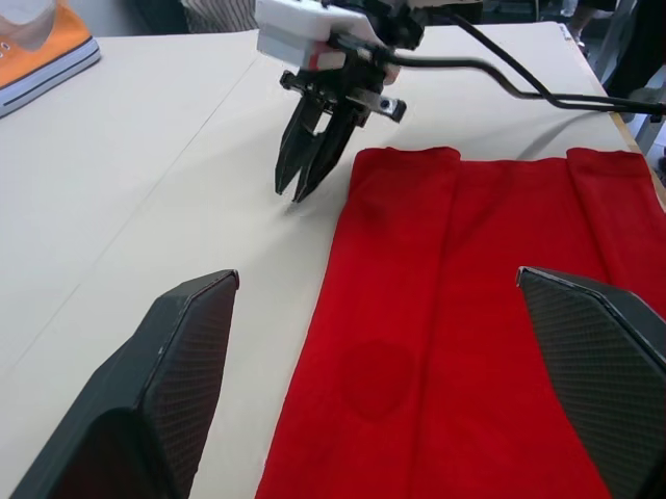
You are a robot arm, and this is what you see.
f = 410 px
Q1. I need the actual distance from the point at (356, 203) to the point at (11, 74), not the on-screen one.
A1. 525 mm

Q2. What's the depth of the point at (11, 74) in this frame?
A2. 525 mm

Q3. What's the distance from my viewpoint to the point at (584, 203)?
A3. 273 mm

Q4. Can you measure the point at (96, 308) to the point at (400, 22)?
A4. 268 mm

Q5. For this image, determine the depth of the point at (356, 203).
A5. 303 mm

